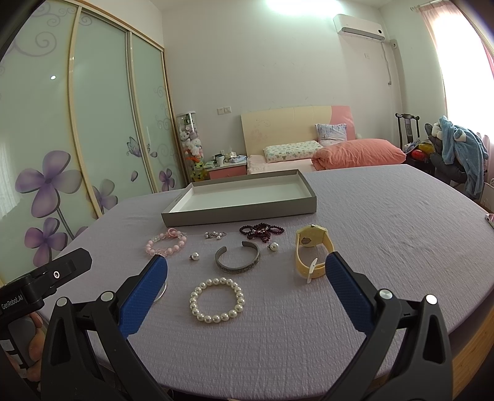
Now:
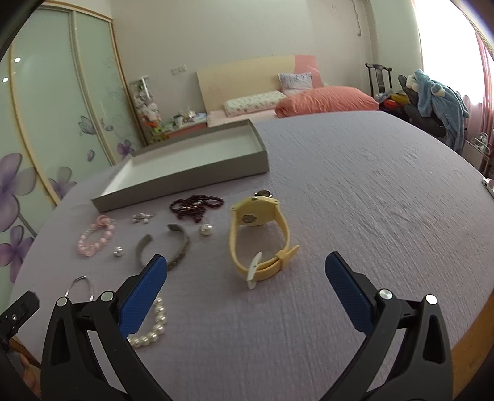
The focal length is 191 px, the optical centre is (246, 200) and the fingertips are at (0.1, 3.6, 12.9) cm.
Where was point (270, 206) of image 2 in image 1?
[321, 232]
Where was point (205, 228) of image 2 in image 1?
[273, 245]
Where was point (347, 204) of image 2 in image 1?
[371, 236]
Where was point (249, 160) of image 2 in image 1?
[302, 202]
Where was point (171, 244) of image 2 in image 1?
[244, 255]
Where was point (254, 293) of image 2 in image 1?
[310, 286]
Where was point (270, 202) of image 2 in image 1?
[322, 229]
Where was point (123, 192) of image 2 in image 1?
[192, 213]
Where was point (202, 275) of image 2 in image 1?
[272, 275]
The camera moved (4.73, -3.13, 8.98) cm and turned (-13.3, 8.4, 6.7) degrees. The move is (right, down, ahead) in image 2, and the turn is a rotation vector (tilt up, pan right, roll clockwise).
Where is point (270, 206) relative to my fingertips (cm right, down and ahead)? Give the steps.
In image 1: (321, 232)
Lens distortion: too large to triangulate
Estimated depth ~ 18.2 cm
Right of the camera = (x - centre x) * depth / focal length = (270 - 246) * 18.2 / 191 = 2.3 cm
Down from the camera = (y - centre y) * depth / focal length = (206 - 200) * 18.2 / 191 = 0.6 cm
Offset = (right, down, depth) - fingertips = (2.3, 0.6, 18.2) - (0.1, 3.6, 12.9) = (2.2, -3.0, 5.3) cm
Between the fingers? no
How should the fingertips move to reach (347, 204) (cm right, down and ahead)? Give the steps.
In image 1: (371, 236)
Lens distortion: too large to triangulate
Estimated depth ~ 20.0 cm
Right of the camera ~ 11.8 cm
Down from the camera ~ 0.4 cm
Offset = (right, down, depth) - fingertips = (11.8, 0.4, 20.0) - (0.1, 3.6, 12.9) = (11.7, -3.2, 7.1) cm
Between the fingers? no
